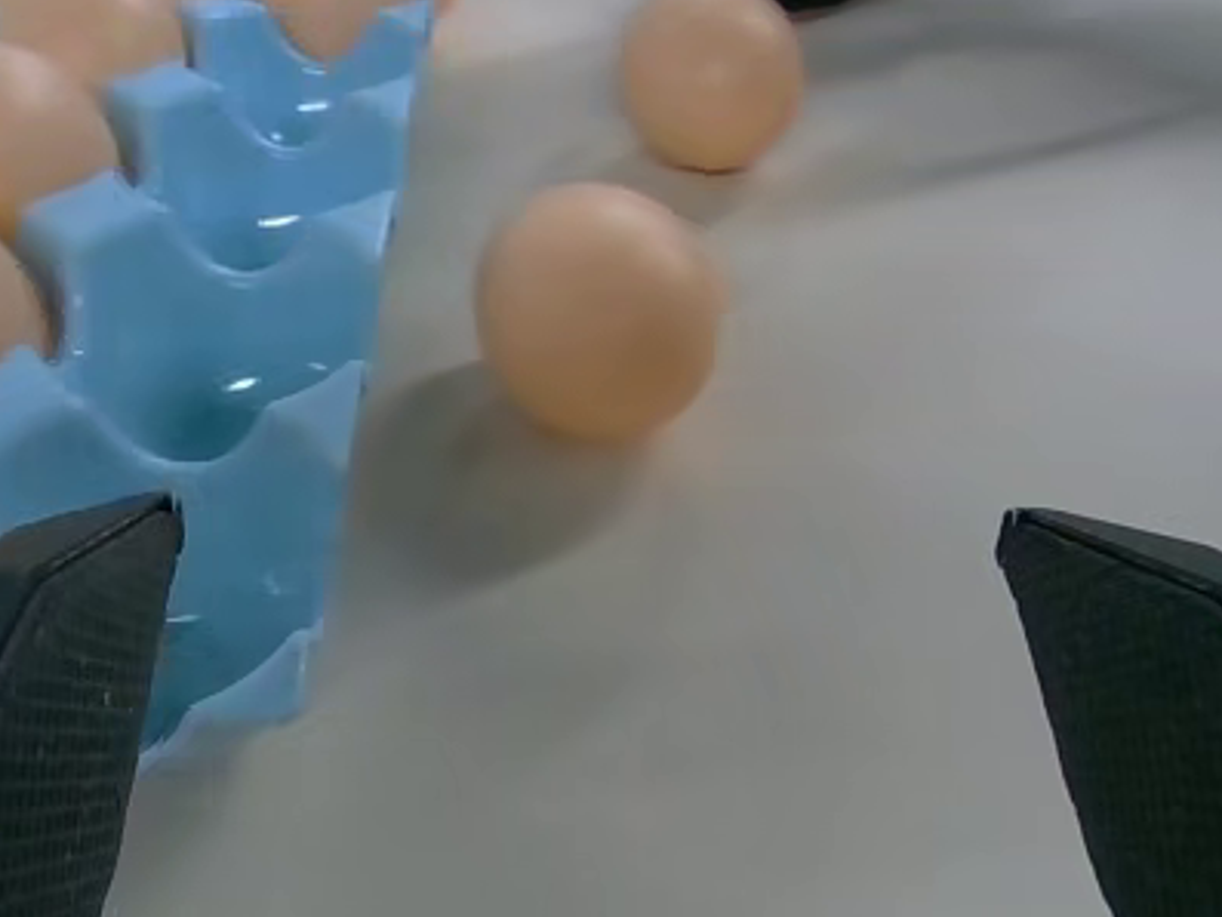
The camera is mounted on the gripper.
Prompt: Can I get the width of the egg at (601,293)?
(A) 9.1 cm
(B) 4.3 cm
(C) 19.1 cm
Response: (B) 4.3 cm

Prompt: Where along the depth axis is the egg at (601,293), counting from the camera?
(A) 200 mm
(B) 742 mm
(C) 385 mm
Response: (A) 200 mm

